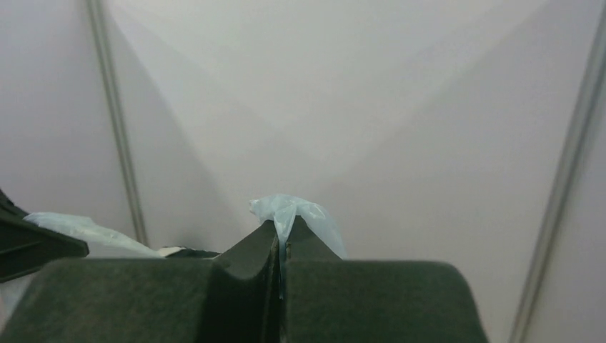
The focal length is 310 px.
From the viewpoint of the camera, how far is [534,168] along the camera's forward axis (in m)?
0.636

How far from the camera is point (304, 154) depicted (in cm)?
81.2

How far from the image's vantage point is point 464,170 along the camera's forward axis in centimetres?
68.7

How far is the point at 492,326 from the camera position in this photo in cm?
77.8

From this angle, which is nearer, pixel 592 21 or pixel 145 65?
pixel 592 21

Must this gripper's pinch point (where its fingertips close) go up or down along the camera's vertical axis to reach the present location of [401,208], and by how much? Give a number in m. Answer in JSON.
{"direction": "down", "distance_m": 0.077}

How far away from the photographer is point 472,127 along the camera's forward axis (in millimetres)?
655

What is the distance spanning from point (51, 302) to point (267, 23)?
799 mm

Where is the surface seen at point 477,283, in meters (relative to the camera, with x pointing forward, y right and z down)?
(0.757, 0.442, 0.282)

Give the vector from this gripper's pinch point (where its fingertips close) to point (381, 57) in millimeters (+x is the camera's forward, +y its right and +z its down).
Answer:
(526, 186, -267)

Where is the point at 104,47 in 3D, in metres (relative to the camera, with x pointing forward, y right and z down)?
(0.933, -0.600, -0.375)

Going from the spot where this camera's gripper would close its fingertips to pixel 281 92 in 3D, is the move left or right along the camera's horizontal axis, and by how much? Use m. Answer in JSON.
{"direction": "left", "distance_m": 0.040}

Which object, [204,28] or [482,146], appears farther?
[204,28]

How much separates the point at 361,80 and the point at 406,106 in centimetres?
12.0

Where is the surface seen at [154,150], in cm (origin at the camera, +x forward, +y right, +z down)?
(99.2, -47.2, -6.3)

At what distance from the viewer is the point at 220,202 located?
3.162 feet

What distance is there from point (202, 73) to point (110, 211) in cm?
56.8

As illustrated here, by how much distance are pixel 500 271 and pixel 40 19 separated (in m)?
1.304

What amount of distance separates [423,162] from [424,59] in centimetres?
22.8

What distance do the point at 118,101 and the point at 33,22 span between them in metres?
0.276

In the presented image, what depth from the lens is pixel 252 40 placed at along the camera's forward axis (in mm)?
765

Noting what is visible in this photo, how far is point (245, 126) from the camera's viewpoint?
0.849 metres

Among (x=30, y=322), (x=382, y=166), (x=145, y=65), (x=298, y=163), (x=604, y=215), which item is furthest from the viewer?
(x=145, y=65)

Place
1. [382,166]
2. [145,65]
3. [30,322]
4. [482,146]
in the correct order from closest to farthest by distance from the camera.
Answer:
1. [30,322]
2. [482,146]
3. [382,166]
4. [145,65]

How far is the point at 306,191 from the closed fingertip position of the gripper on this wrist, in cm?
69.6

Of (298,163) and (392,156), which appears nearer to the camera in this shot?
(392,156)

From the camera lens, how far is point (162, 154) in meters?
0.986
